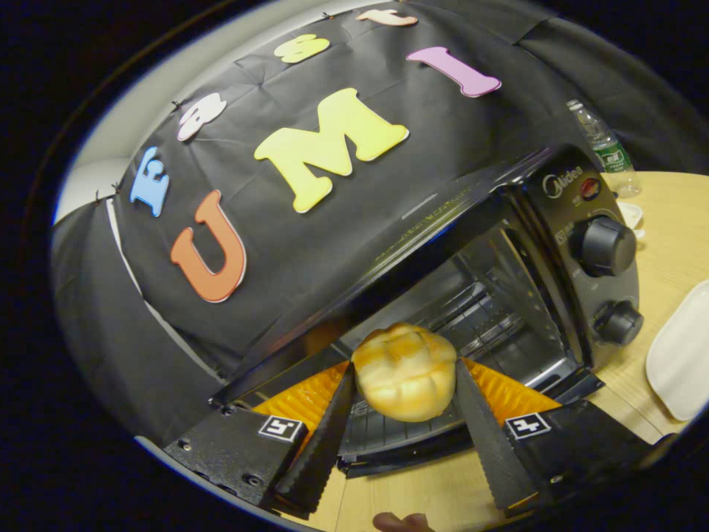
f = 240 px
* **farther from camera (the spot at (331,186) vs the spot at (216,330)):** the spot at (216,330)
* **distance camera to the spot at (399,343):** 12.7 centimeters
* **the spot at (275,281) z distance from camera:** 61.1 centimeters
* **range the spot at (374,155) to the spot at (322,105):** 24.6 centimeters
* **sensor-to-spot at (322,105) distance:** 50.7 centimeters
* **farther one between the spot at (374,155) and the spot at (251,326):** the spot at (251,326)
